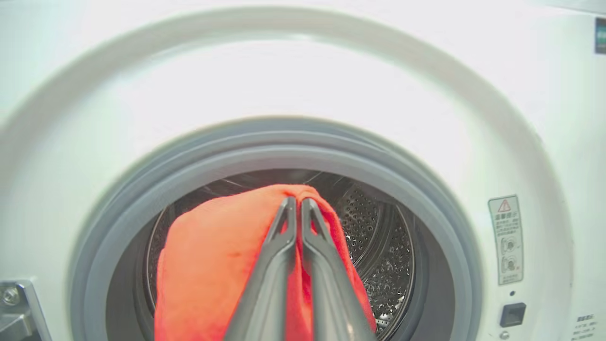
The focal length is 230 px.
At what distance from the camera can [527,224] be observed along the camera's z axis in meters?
0.16

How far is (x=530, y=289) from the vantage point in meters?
0.18

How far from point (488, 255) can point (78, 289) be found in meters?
0.29

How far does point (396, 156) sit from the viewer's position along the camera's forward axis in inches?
5.68

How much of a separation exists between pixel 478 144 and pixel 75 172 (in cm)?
25.6

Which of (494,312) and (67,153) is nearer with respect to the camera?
(67,153)

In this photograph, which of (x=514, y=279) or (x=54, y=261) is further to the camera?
(x=514, y=279)

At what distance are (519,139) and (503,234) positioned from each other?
0.227ft

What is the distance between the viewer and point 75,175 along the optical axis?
0.13 metres

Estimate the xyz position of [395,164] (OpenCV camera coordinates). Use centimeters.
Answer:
(5.7, -1.2, 14.6)

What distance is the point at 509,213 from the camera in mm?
160

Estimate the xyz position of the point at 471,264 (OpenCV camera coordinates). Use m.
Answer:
(0.122, 0.059, 0.166)

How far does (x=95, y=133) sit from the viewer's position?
0.13 meters

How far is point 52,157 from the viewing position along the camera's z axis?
0.430 feet

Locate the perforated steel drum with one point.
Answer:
(379, 246)

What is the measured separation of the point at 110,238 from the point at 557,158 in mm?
297

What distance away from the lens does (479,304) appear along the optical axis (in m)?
0.18
